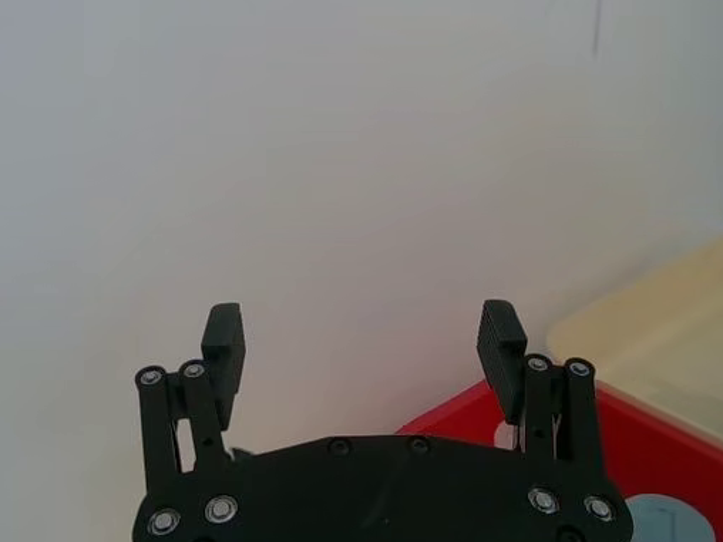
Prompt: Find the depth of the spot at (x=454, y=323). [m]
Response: 0.556 meters.

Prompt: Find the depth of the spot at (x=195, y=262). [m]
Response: 0.410 meters.

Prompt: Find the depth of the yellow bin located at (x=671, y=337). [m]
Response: 0.606 meters.

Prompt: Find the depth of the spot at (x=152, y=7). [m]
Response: 0.357 meters.

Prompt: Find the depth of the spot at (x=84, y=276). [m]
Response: 0.374 meters.

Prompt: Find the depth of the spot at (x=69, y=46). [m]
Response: 0.339 meters.

